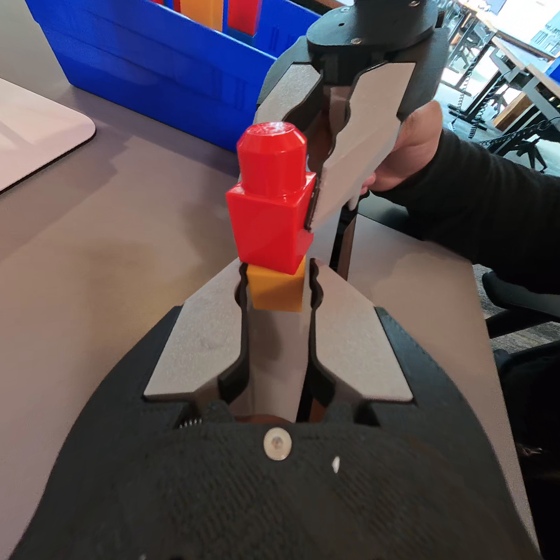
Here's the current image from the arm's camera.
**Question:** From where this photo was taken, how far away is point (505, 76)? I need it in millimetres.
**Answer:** The estimated depth of point (505, 76) from the camera is 2193 mm.

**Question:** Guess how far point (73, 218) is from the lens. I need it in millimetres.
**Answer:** In this image, the depth of point (73, 218) is roughly 188 mm.

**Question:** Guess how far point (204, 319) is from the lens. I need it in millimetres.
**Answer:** Relative to the camera, point (204, 319) sits at a depth of 87 mm.

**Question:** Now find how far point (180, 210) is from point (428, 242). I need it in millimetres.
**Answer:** The direct distance between point (428, 242) and point (180, 210) works out to 290 mm.

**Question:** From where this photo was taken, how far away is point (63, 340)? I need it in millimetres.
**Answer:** The depth of point (63, 340) is 145 mm.

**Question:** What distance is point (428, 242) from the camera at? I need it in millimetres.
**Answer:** In camera coordinates, point (428, 242) has a depth of 295 mm.

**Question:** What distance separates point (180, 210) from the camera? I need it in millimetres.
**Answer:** As far as I can tell, point (180, 210) is 219 mm from the camera.

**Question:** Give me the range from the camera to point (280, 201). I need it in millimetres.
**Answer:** Measured from the camera, point (280, 201) is 91 mm away.

